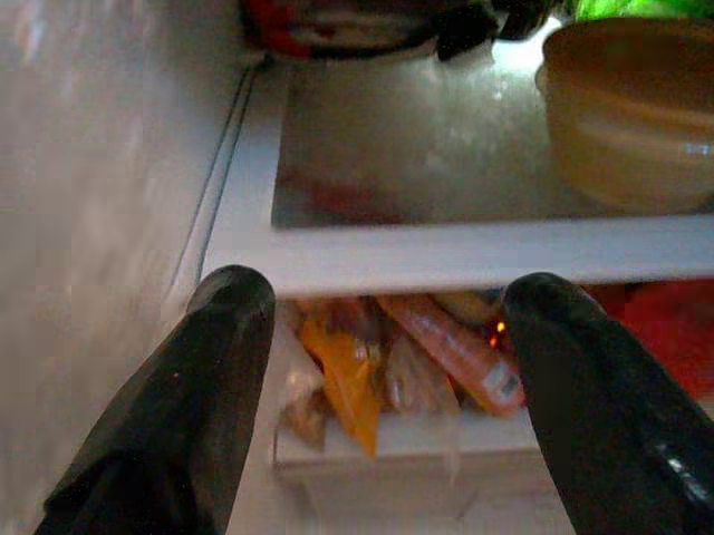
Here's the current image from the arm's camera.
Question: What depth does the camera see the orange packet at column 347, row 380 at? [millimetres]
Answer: 335

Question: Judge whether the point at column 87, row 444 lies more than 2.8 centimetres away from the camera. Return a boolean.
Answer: True

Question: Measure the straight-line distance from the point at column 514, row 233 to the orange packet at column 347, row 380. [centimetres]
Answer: 18.2

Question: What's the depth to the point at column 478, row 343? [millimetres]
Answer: 352

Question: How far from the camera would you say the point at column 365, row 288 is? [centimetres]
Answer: 19.5

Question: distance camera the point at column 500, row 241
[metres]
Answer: 0.203

